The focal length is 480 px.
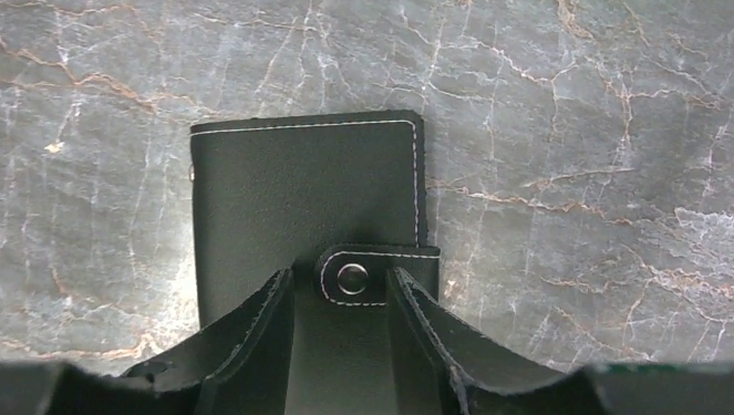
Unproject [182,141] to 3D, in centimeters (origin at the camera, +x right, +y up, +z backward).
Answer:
(-6.7, 2.4, -17.0)

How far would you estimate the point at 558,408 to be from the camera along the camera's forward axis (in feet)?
0.121

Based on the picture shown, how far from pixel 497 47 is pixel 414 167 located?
5.0 centimetres

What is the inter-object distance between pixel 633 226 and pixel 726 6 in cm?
7.5

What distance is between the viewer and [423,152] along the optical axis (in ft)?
0.516

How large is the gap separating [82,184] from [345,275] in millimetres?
106

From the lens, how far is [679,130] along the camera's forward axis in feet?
0.536

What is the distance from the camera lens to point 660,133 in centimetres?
16.4

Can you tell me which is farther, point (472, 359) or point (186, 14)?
point (186, 14)

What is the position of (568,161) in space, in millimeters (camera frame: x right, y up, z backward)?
(68, 16, -165)

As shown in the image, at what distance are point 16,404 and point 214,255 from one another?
0.134m

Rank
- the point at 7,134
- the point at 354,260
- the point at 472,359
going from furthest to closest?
the point at 7,134
the point at 354,260
the point at 472,359

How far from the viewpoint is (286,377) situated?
11.5cm

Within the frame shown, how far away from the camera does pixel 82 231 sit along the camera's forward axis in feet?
0.571

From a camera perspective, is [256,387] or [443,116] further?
[443,116]

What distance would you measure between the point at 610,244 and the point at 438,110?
7.5 centimetres

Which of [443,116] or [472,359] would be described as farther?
[443,116]

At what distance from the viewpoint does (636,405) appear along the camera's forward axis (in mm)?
32

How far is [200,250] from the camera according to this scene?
16.3 centimetres

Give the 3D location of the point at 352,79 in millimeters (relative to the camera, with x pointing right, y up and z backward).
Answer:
(-5, 44, -166)

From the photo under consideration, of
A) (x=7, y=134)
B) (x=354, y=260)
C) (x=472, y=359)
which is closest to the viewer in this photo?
(x=472, y=359)

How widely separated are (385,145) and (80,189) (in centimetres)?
11.5

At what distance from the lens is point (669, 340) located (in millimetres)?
169
